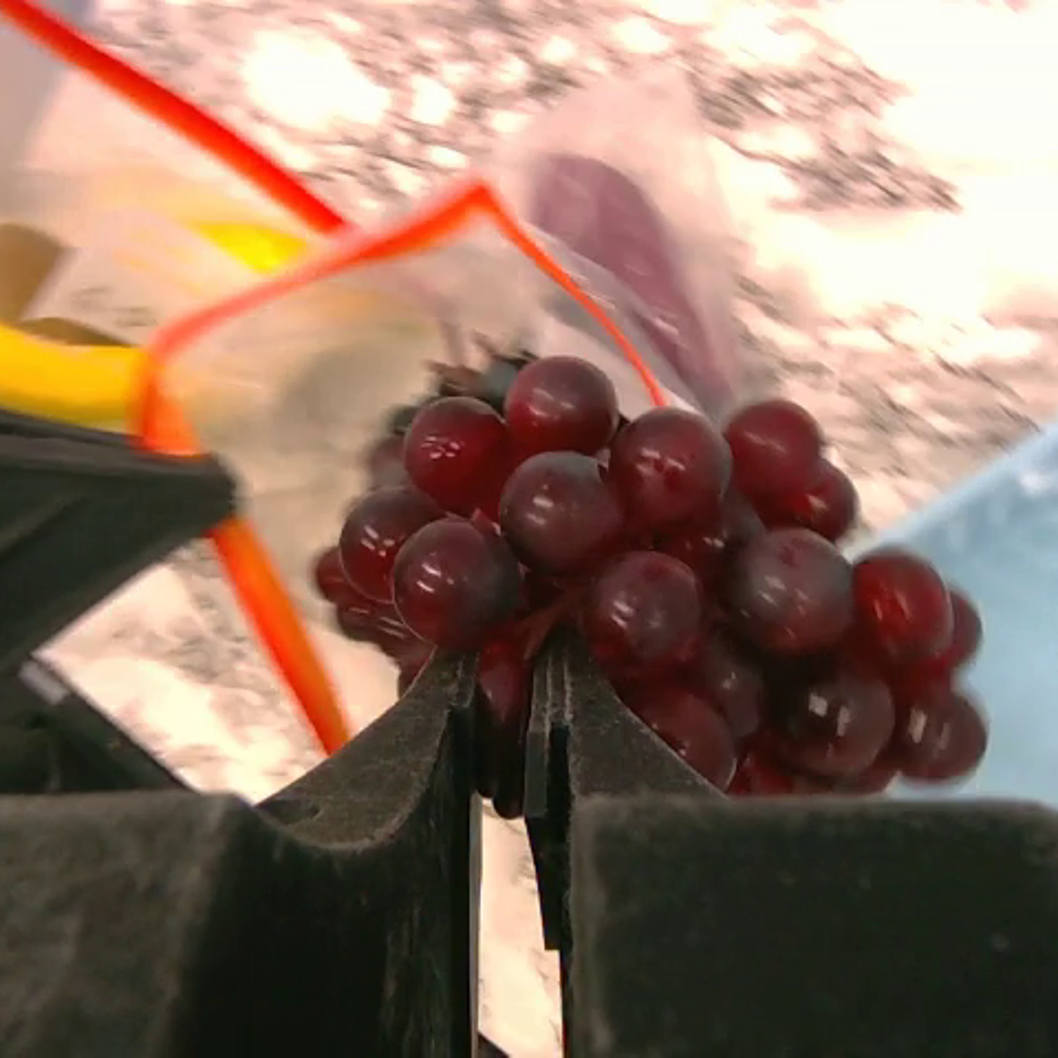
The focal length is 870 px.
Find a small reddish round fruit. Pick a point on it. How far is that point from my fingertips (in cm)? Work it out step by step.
Where the fingertips would meet: at (517, 639), depth ≈ 14.9 cm
Small reddish round fruit: at (898, 589), depth ≈ 14.3 cm
Forward = object depth − fingertip depth = 14.3 − 14.9 = -0.6 cm
Right of the fingertips ≈ 6.3 cm
Down from the fingertips ≈ -0.9 cm
Distance = √(forward² + right² + down²) = √((-0.6)² + 6.3² + (-0.9)²) = 6.4 cm
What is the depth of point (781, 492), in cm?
14.9
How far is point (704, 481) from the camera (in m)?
0.129
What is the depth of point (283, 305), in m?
0.200
